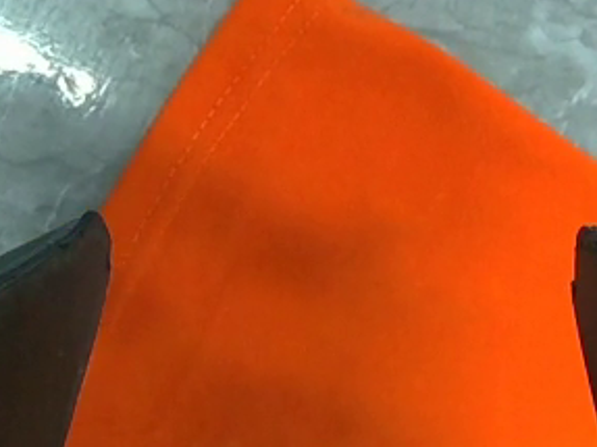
[request] Range to pixel (473, 50)?
[reply] Close to 24.9 cm.
[request] What's the camera's distance to pixel (190, 298)?
[reply] Approximately 22.9 cm.
[request] Compute the depth of pixel (579, 418) in camera coordinates.
[reply] About 27.9 cm from the camera.
[request] What distance is pixel (525, 256) from the camera at?
[reply] I'd say 26.3 cm.
[request] Depth of pixel (550, 308) from the viewer?
[reply] 26.9 cm, roughly.
[request] How far off is pixel (338, 190) from whoever took this picture?
[reply] About 23.9 cm.
[request] I need to know if pixel (365, 296) is closer than 20 cm to the camera. True or false?
[reply] False.
